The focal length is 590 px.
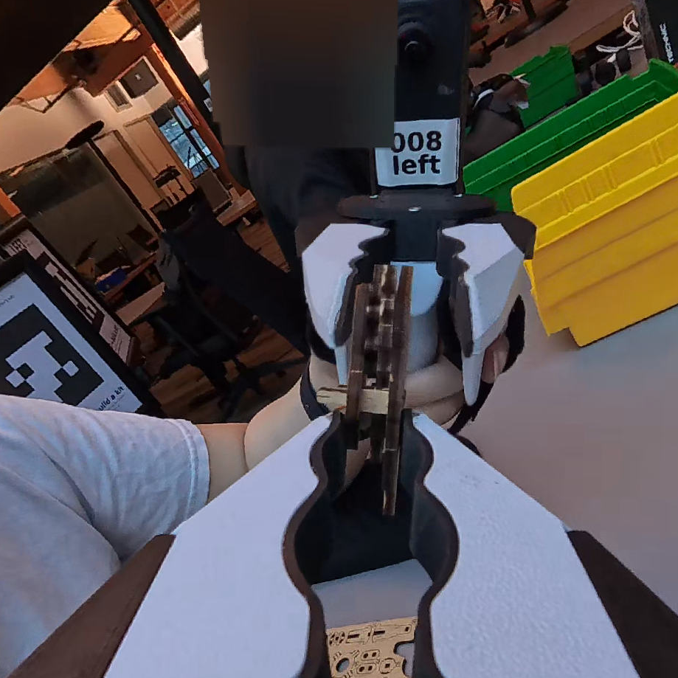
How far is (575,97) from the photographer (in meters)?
1.431

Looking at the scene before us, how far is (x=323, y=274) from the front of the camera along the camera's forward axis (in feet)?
0.665

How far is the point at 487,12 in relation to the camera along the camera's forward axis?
12.667 feet

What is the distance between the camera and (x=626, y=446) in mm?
378

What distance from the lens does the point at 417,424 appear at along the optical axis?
0.397 ft

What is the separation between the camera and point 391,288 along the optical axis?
0.455ft

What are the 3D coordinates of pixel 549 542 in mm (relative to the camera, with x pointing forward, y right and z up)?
(86, 33, -32)

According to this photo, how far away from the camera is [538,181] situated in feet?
2.120

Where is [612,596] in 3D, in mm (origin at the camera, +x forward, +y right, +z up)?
(75, 38, -36)

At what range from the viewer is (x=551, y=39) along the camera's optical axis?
2073 millimetres

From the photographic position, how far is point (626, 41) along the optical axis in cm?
153.9
